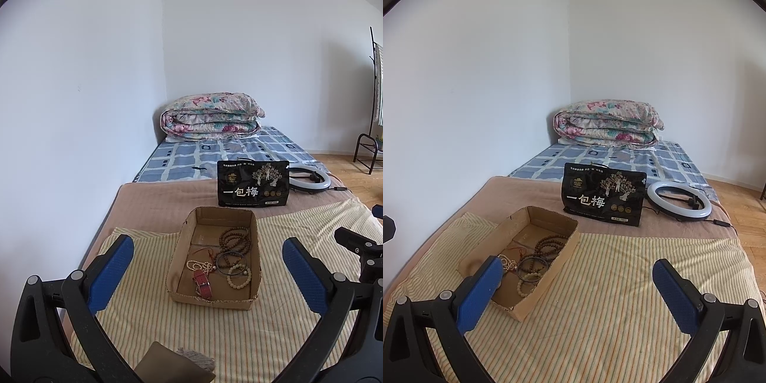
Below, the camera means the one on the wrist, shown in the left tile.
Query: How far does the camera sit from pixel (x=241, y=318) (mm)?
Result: 280
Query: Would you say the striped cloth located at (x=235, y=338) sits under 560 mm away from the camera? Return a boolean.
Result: True
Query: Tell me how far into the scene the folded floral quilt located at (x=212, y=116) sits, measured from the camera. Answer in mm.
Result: 1182
